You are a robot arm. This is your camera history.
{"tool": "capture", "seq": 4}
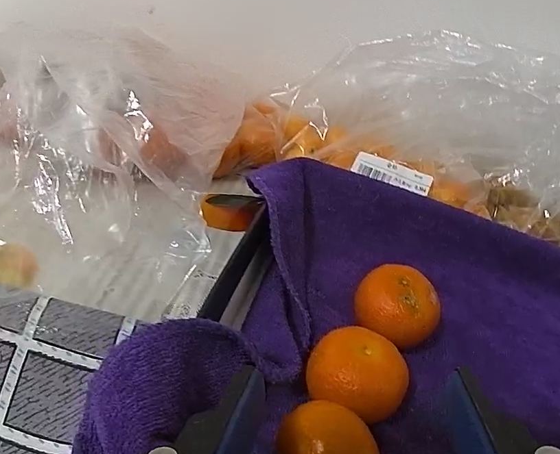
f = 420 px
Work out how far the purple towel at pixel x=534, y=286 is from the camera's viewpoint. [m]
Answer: ~0.242 m.
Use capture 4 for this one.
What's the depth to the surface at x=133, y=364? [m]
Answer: ~0.114 m.
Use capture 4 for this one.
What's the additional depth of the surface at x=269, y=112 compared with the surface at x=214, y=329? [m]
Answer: ~0.185 m.
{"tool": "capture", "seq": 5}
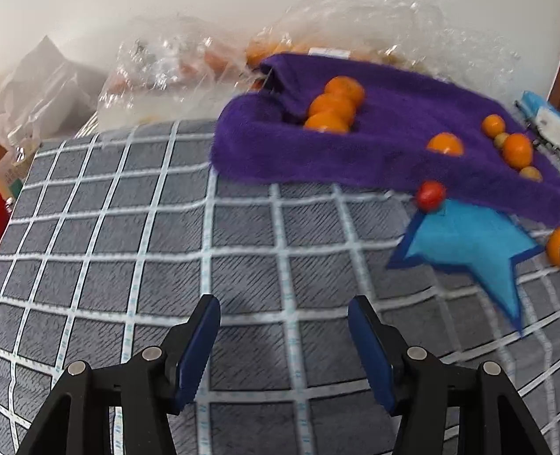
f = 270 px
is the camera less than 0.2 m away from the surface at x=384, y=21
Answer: No.
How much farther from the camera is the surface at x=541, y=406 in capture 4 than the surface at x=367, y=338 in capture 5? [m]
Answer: 0.082 m.
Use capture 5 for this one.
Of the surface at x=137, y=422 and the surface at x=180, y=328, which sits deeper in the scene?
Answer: The surface at x=180, y=328.
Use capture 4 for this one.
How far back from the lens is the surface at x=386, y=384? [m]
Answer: ~0.141 m.
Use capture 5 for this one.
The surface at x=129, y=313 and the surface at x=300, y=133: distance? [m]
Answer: ~0.144 m.
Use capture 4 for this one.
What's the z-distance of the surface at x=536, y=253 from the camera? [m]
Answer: ~0.242 m.
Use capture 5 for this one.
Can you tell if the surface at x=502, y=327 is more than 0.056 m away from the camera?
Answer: Yes.
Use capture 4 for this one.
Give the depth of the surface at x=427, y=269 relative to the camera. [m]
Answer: ~0.244 m.
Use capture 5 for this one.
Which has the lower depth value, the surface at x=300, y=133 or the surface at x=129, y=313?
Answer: The surface at x=129, y=313.
